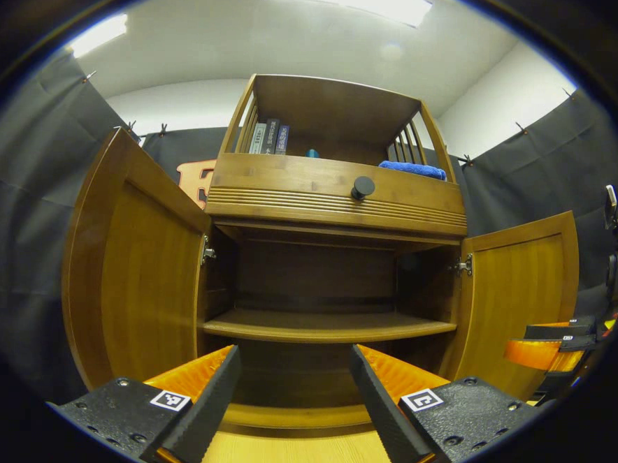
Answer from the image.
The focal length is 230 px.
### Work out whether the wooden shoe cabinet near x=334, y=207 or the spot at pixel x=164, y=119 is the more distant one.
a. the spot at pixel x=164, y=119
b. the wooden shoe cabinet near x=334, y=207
a. the spot at pixel x=164, y=119

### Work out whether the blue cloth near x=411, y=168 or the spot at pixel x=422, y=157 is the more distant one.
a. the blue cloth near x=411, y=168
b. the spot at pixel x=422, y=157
b. the spot at pixel x=422, y=157

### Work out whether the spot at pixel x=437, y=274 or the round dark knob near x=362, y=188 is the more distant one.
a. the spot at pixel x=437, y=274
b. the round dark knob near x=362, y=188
a. the spot at pixel x=437, y=274

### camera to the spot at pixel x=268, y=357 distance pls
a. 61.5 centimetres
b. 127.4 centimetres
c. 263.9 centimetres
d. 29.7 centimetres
a. 61.5 centimetres

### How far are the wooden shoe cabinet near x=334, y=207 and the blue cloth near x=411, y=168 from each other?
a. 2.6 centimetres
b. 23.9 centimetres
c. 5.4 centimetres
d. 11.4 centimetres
b. 23.9 centimetres

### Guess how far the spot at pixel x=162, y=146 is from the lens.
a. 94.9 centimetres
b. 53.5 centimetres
a. 94.9 centimetres

